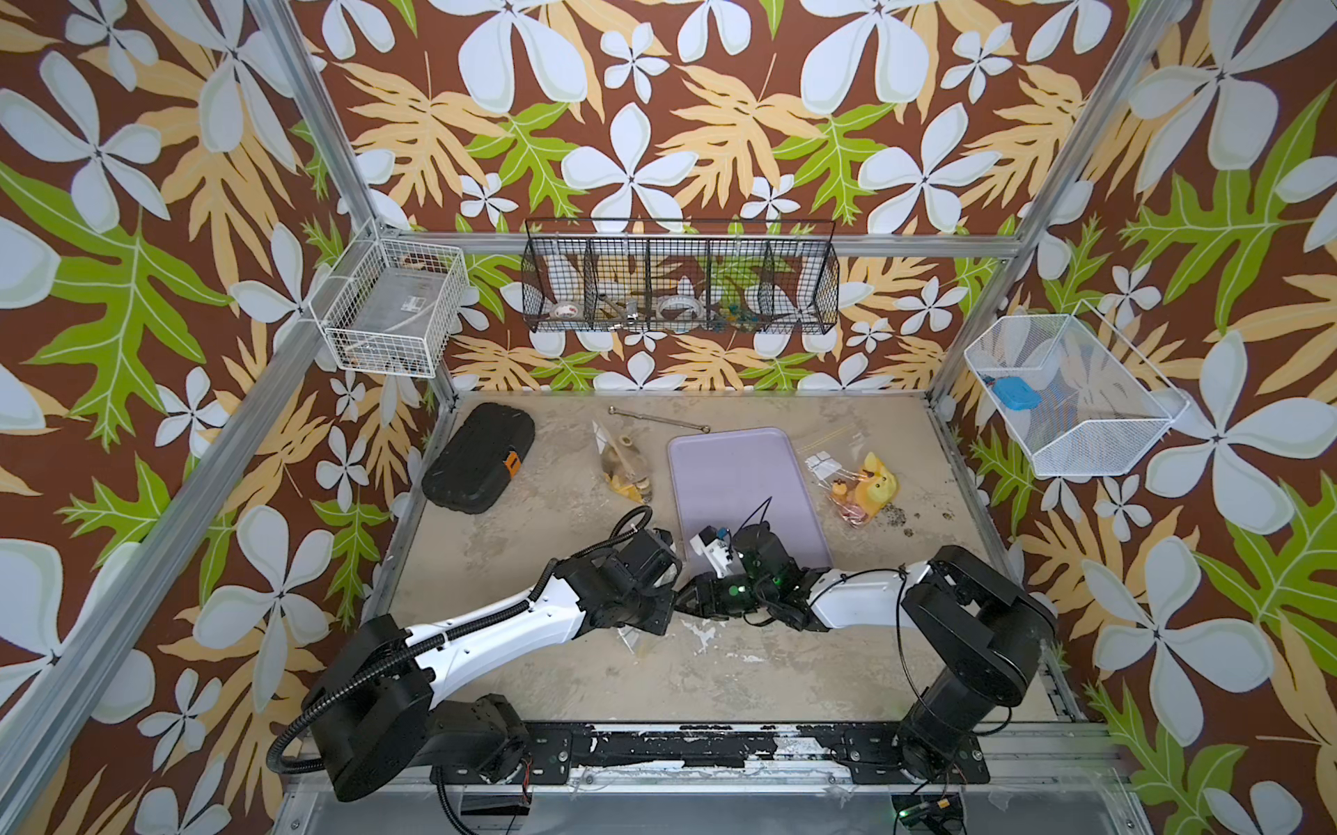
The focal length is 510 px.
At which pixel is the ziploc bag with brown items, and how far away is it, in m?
(624, 465), 0.919 m
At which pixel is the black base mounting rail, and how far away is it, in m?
(526, 749), 0.765 m
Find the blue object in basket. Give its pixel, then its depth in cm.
(1014, 392), 86.7 cm
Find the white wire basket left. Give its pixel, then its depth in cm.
(392, 306), 87.1 cm
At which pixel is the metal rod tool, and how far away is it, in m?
(613, 410), 1.200 m
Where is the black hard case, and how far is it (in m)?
(486, 450), 1.048 m
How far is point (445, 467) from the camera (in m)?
1.02
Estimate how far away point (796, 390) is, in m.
1.27
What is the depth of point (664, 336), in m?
1.15
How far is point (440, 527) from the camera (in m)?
1.01
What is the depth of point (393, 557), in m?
1.02
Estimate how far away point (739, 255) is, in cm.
95.0
